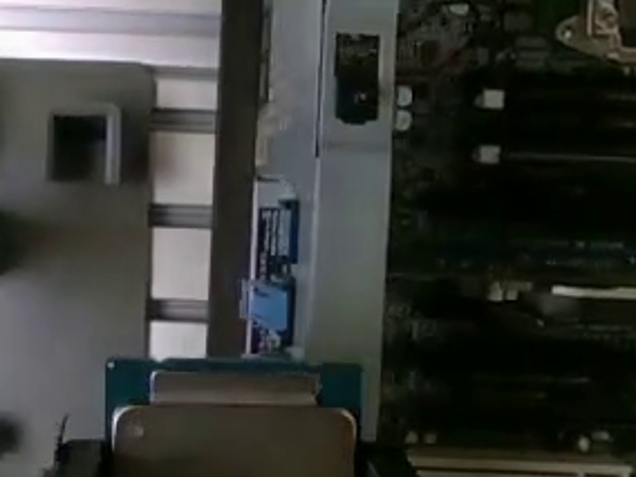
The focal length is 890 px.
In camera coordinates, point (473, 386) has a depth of 0.364 m.
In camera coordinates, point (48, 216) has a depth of 0.350 m.
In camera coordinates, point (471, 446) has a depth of 0.363 m.
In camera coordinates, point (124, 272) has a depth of 0.358 m.
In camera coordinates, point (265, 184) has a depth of 0.350 m.
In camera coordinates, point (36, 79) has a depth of 0.347 m.
